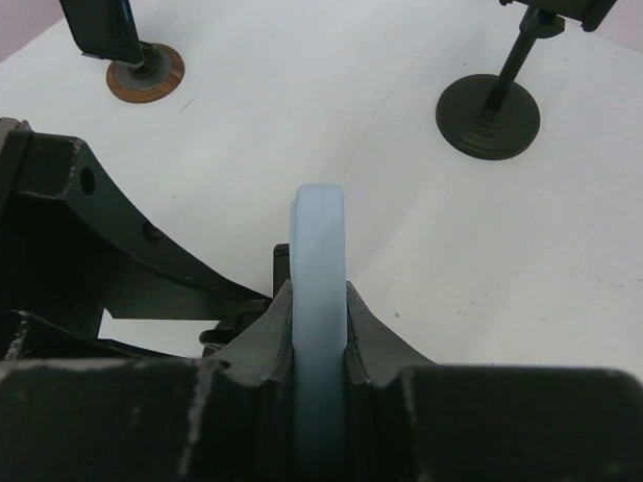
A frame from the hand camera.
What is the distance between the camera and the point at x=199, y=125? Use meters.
0.464
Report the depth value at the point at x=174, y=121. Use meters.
0.467
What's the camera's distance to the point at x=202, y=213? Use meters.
0.418
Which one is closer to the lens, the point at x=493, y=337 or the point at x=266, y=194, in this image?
point at x=493, y=337
